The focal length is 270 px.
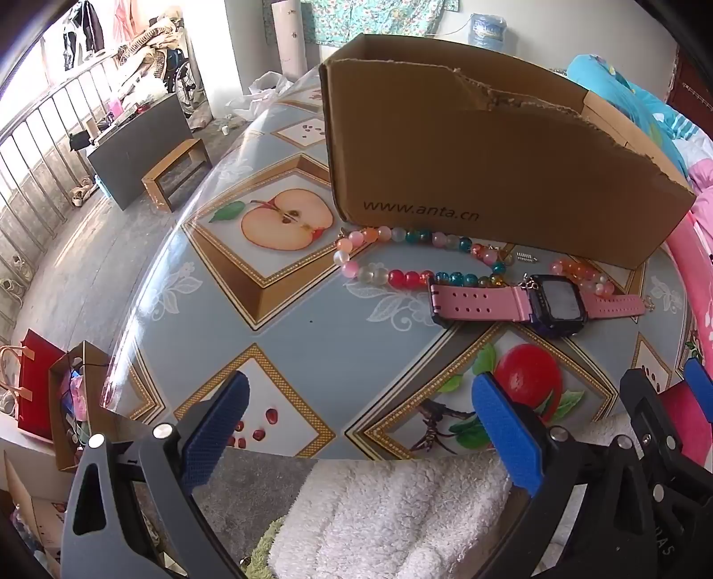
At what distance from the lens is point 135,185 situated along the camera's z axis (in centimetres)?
97.4

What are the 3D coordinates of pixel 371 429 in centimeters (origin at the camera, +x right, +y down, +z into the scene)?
(0.7, 6.3, 12.4)

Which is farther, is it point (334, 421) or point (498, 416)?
point (334, 421)

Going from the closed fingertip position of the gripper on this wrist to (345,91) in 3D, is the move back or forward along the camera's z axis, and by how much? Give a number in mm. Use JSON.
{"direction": "back", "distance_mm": 29}

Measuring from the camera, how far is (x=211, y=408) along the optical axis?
3.09 inches

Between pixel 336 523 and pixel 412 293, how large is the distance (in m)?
0.173

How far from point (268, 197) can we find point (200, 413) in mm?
179

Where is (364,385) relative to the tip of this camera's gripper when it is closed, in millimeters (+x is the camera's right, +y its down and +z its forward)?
(4, 9, 4)

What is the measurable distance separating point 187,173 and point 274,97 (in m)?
0.750

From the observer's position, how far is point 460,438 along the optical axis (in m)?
0.120

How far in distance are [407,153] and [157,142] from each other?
148.5 centimetres

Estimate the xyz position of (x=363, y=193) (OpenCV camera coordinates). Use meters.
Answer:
(0.004, -0.065, 0.158)

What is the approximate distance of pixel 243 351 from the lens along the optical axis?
14.3cm

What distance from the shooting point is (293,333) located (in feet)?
0.487

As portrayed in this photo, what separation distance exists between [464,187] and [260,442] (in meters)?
0.180

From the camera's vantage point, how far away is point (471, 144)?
116 mm

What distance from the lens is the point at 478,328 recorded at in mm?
147

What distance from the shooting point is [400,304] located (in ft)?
0.514

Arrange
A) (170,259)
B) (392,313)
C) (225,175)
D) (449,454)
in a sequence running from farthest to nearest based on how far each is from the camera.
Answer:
(225,175), (170,259), (392,313), (449,454)

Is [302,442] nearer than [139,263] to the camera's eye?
Yes

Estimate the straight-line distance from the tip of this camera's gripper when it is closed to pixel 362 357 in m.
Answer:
0.013

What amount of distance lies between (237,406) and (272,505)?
511mm

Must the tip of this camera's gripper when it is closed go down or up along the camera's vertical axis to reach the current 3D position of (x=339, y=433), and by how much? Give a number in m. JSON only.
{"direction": "down", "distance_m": 0.031}

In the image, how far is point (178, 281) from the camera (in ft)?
0.542

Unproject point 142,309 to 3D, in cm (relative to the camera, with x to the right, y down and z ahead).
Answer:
(-15.6, 0.7, 15.4)

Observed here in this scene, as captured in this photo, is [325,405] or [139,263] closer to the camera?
[325,405]

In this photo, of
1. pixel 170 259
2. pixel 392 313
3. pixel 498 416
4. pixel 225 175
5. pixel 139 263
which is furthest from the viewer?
pixel 139 263
